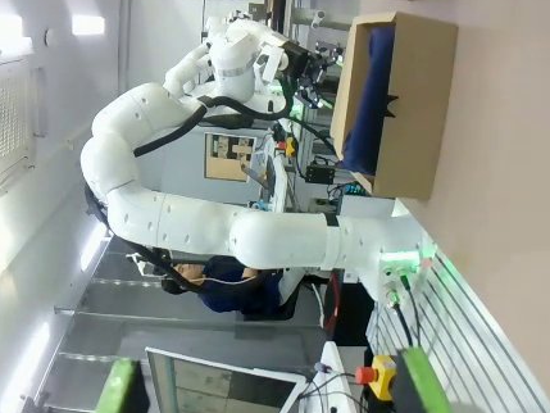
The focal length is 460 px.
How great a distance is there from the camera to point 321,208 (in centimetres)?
272.0

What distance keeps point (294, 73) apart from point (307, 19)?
1.802 metres

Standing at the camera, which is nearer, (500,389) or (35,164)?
(500,389)

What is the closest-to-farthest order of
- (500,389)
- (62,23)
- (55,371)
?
(500,389)
(55,371)
(62,23)

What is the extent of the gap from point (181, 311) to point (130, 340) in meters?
0.557

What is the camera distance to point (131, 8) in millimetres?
5163

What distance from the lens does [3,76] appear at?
2.527 metres

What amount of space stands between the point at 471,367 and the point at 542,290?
0.379 m

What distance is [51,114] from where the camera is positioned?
3.341 meters

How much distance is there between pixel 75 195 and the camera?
3.962m

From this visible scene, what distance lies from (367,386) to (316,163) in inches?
63.28

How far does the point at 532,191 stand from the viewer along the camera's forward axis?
0.383 m

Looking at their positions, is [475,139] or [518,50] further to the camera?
[475,139]

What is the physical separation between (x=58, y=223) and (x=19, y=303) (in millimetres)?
908

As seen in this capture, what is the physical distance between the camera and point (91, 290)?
3.844 meters

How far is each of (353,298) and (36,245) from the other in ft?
7.921

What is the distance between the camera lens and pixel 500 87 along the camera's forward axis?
439mm

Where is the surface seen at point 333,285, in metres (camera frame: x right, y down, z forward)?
(0.322, 0.423, 2.450)

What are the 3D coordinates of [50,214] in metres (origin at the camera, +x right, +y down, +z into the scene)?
(-1.818, 0.047, 3.432)

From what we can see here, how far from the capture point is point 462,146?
52.2cm

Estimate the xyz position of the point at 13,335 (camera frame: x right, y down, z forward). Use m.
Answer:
(-1.814, 0.877, 2.745)

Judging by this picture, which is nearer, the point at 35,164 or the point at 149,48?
the point at 35,164

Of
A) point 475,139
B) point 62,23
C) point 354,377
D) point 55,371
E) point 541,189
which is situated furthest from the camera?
point 62,23
